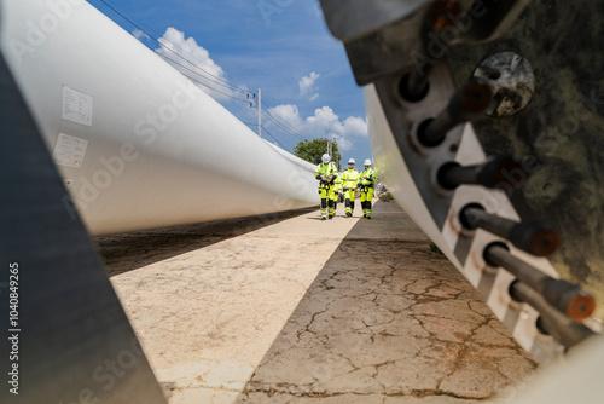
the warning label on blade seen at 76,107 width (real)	0.32 m
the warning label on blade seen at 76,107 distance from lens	3.41 m
